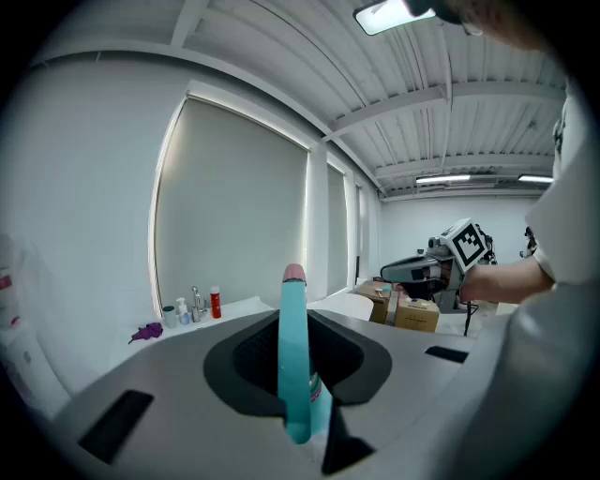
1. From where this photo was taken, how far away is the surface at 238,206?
About 1.09 meters from the camera.
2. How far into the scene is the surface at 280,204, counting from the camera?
Estimated at 1.41 meters.
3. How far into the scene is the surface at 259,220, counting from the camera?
Around 1.24 meters.
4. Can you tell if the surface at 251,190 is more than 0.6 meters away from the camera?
yes
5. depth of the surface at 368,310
Maybe 1.29 meters.
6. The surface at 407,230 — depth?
I'd estimate 3.28 meters.
